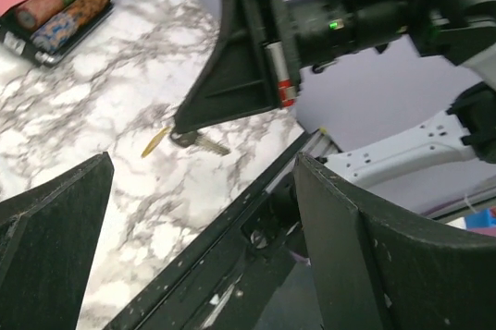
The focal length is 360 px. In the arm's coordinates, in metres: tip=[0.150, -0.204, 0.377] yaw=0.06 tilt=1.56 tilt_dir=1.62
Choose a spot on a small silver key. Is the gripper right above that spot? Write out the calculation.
Small silver key: pixel (190, 139)
Going straight down, the gripper lands at: (27, 313)
Gap right in the image ~ 0.049 m
Gap up in the image ~ 0.094 m
Image right, in the arm's axes = (cos(yaw), sin(yaw)) = (cos(0.06), sin(0.06)) = (0.998, 0.060)
Image up, in the arm's axes = (-sin(yaw), cos(yaw)) = (-0.060, 0.998)
Move = gap right * image right + gap up * image up = 0.049 * (0.998, 0.060) + 0.094 * (-0.060, 0.998) = (0.043, 0.097) m
Goal = tip + move = (0.150, -0.204) + (0.043, 0.097) = (0.193, -0.107) m
Distance to move = sqrt(0.043**2 + 0.097**2) = 0.106 m
Lined up (within 0.02 m)? 0.106 >= 0.02, so no
